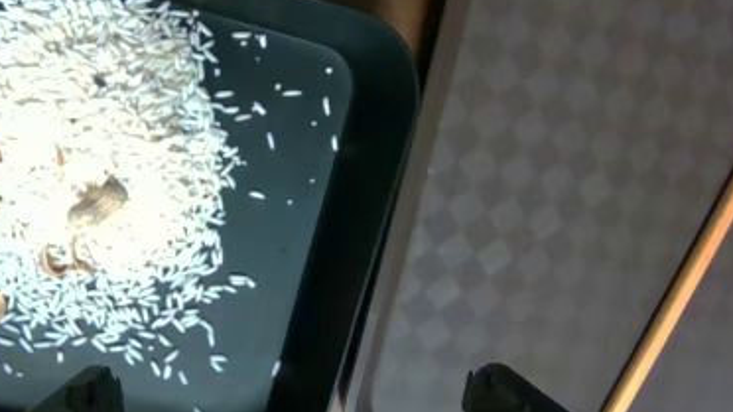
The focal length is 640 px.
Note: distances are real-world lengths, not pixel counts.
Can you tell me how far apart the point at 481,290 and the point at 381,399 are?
0.196 ft

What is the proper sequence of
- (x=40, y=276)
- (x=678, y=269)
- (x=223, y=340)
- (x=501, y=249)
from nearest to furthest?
(x=40, y=276)
(x=223, y=340)
(x=501, y=249)
(x=678, y=269)

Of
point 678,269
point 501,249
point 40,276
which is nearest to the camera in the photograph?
point 40,276

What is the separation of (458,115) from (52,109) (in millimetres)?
146

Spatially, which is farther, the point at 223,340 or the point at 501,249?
the point at 501,249

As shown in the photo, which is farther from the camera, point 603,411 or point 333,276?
point 603,411

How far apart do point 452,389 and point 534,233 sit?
7.2 centimetres

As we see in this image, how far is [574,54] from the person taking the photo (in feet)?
0.84

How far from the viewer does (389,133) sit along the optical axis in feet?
0.70

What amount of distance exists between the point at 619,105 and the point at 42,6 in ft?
0.72

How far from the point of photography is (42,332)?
0.721 ft

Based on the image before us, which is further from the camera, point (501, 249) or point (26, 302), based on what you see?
point (501, 249)

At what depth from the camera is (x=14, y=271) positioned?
0.693 feet

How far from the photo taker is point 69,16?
7.76 inches

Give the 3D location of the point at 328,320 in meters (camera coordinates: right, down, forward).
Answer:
(-0.014, 0.040, 0.229)

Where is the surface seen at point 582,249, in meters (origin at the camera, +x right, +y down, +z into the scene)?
(0.087, 0.017, 0.276)

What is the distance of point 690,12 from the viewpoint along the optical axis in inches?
10.49

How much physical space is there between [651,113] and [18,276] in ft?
0.82

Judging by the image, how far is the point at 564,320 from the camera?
28.1 centimetres

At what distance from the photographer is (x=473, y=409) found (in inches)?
3.86

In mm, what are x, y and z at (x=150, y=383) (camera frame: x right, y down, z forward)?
(-82, 67, 237)

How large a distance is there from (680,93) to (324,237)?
15.8 centimetres

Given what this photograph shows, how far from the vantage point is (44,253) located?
21.2 centimetres
